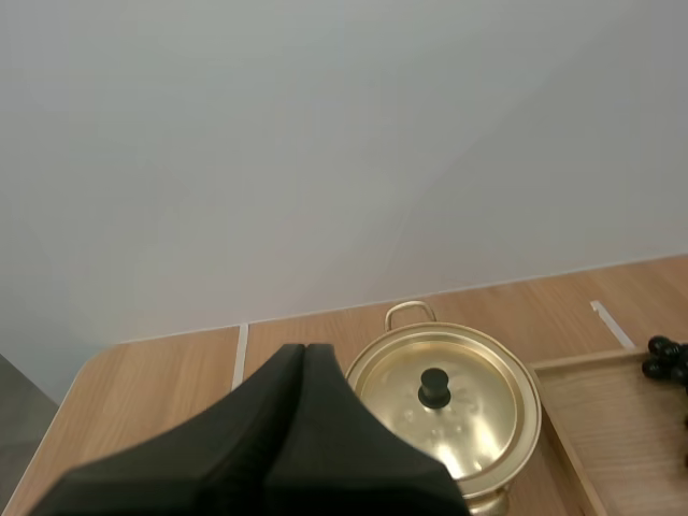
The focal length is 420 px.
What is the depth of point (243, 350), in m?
0.534
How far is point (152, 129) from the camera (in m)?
0.402
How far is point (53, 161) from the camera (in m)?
0.412
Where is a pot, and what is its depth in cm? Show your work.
Pixel: (446, 402)
Edges: (385, 326), (523, 464)
Span in the image = √((523 − 385)² + (464 − 326)²) = 195 px
Real span ≈ 17.5 cm
Distance from the camera = focal length × real span / span in the image = 420 × 17.5 / 195 = 37.7 cm
